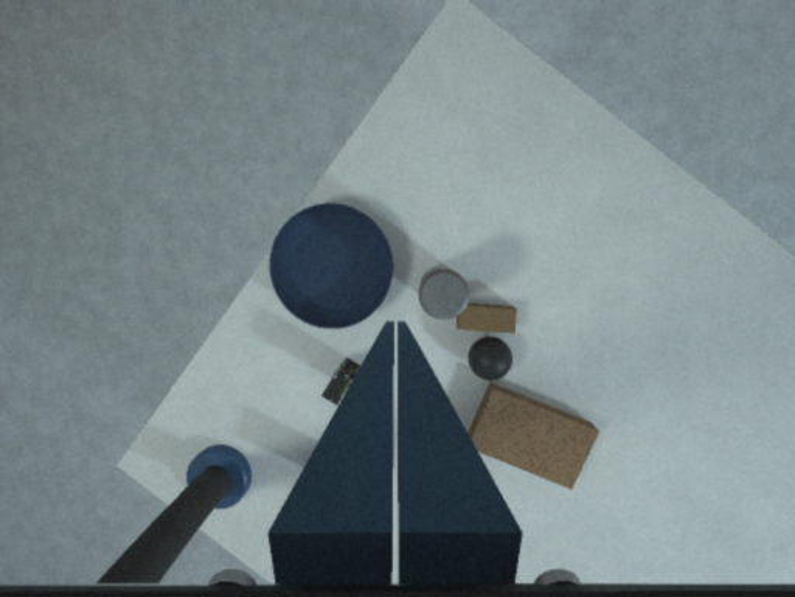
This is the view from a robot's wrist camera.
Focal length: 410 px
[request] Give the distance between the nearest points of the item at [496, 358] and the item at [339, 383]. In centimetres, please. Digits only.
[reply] 14.6
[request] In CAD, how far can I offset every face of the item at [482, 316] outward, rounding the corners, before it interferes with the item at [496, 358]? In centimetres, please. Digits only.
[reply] 0.7
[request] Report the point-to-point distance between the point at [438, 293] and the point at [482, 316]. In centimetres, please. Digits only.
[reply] 12.3
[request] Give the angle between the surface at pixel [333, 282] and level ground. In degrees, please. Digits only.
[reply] 0
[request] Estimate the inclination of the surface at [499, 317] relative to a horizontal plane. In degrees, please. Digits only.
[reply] 0
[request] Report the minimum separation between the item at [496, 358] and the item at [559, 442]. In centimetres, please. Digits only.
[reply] 1.1
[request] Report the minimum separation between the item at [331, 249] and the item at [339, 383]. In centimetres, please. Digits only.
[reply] 4.7
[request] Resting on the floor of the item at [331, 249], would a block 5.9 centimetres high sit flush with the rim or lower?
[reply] no
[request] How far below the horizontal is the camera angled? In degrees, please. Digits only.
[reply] 83
